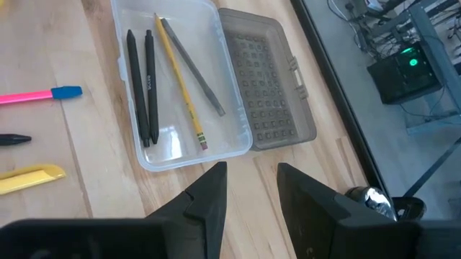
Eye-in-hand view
Suppose the wrist-camera picture is spun 180 degrees. Of the pink marker at 66,92 or the yellow pencil at 162,32, which ends up closer to the image's top?
Answer:
the pink marker
Which is horizontally closer to the image's left edge, the yellow pencil at 162,32 or the pink marker at 66,92?
Answer:
the pink marker
A guess about which side of the yellow pencil at 162,32 the pink marker at 66,92 is on turned out incorrect. Which side was guessed, left or right?
Answer:
right
